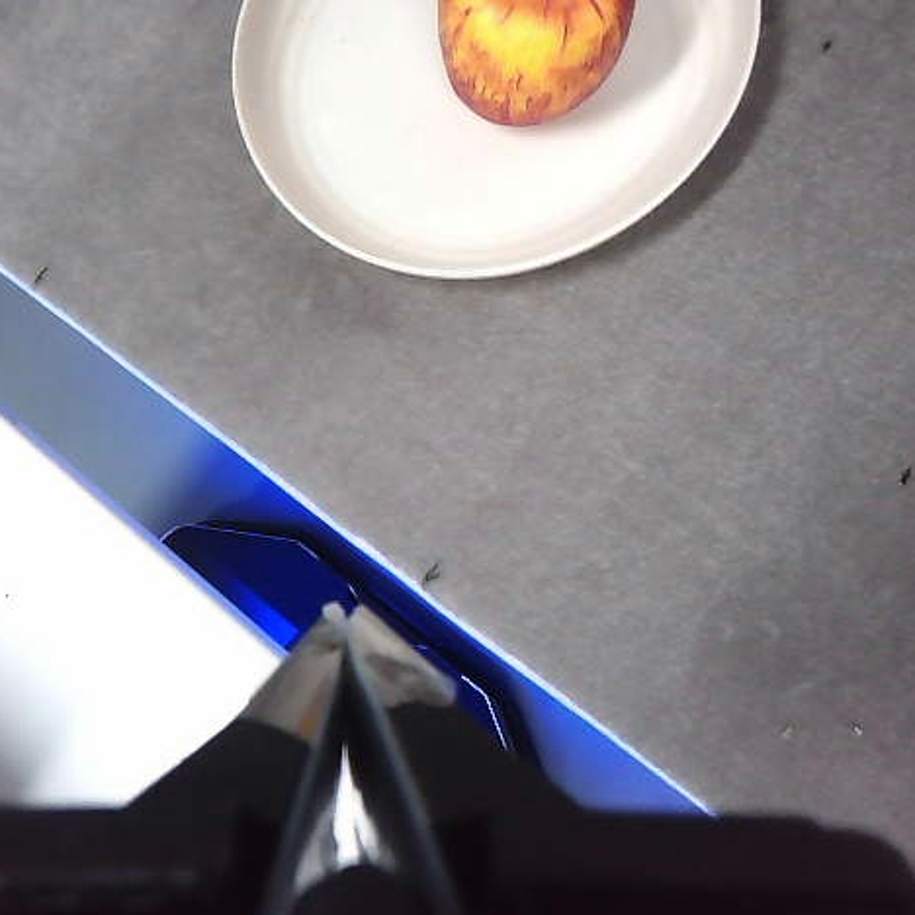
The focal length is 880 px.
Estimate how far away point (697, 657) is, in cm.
30.1
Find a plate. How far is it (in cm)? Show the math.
Location: (360, 135)
Opposite edges: (245, 138), (716, 138)
Span in the image = 716 - 245 = 471 px
Physical span ~ 17.9 cm
Depth = focal length * physical span / span in the image = 880 * 17.9 / 471 = 33.4 cm
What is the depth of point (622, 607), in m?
0.309
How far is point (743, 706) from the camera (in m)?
0.295
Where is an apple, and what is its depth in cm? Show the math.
Location: (524, 59)
Opposite edges: (444, 62), (614, 62)
Span in the image = 614 - 444 = 170 px
Physical span ~ 5.9 cm
Depth = focal length * physical span / span in the image = 880 * 5.9 / 170 = 30.5 cm
